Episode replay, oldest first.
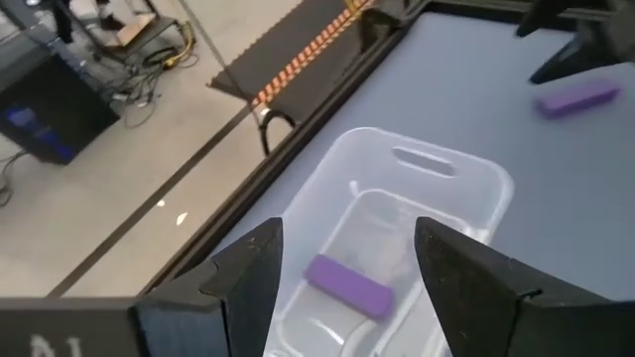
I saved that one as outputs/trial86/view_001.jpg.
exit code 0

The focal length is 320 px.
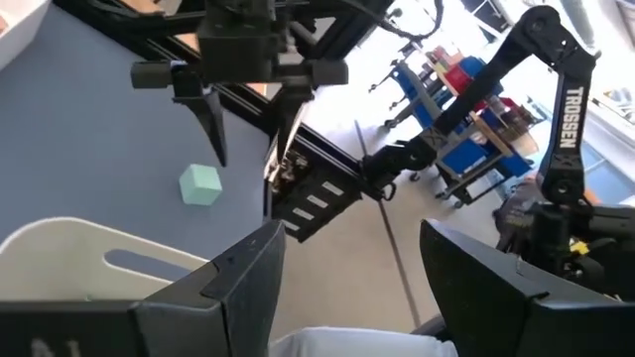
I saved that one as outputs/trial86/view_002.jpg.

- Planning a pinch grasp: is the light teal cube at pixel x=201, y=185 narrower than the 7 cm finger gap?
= yep
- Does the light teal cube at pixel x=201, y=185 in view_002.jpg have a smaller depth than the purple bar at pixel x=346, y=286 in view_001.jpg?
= nope
